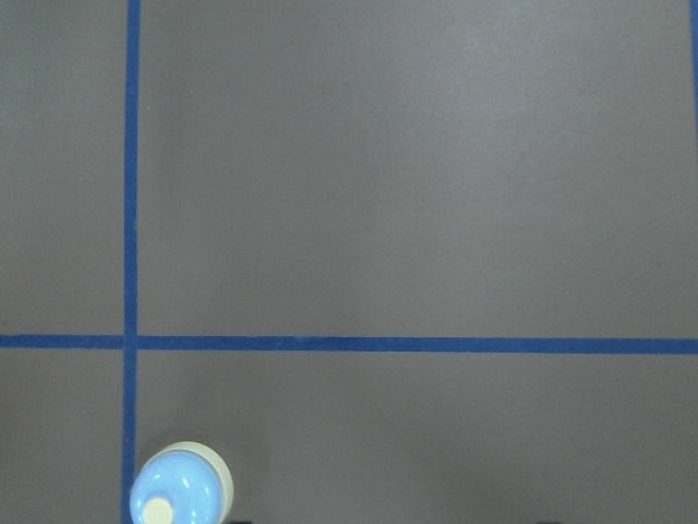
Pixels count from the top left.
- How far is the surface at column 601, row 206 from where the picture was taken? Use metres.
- 0.31 metres
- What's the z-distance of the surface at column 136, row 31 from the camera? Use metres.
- 0.35 metres
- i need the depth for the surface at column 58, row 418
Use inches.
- 13 inches
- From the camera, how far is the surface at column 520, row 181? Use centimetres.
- 32 centimetres
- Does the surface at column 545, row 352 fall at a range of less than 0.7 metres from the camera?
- Yep
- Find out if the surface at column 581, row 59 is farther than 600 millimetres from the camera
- Nope
